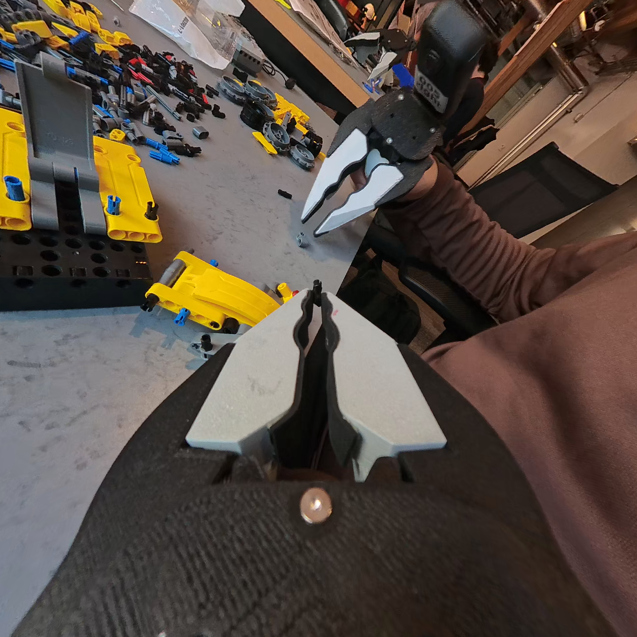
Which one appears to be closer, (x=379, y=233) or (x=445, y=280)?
(x=445, y=280)

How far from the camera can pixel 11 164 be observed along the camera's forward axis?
0.118m

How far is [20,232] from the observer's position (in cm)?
11.3

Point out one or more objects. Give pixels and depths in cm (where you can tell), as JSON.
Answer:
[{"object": "yellow arm assembly", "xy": [206, 300], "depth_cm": 14.5}, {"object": "small black pin", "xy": [316, 289]}]

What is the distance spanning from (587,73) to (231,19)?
7323mm

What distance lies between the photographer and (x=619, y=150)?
376.3cm

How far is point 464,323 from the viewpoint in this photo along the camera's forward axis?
39.0 centimetres

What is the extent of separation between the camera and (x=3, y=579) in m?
0.082

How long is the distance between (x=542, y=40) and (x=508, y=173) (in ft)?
9.016

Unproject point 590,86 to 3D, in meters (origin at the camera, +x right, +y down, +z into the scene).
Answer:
(4.632, -3.964, 4.559)

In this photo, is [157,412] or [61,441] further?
[61,441]

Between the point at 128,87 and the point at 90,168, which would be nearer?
the point at 90,168

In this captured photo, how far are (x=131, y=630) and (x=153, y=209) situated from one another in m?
0.156

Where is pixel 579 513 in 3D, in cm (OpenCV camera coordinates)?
(13.7, 10.3, 14.1)

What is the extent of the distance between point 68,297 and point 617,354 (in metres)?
0.314

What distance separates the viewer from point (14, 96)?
0.569ft

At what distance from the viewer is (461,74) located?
0.193 meters

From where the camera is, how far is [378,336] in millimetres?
98
